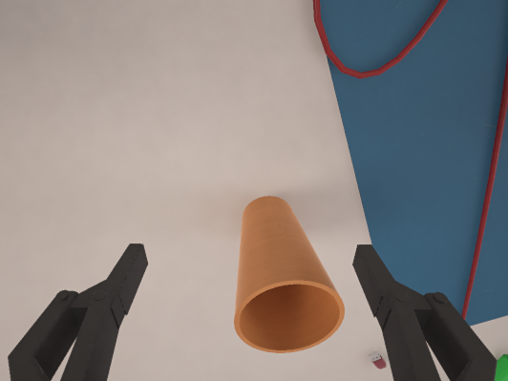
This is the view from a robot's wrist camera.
Give me the in-plane correction for aiming the gripper at the cup at (278,264). Give it in metres.
right: 0.017 meters, down: 0.023 meters
How far ahead along the tool axis is the cup at (278,264) from the TCP? Give it in metres.
0.015 meters
Find how much the plug at (377,360) is above or below the end effector axis, per the wrist camera. Give it in metres.
down: 0.290 meters
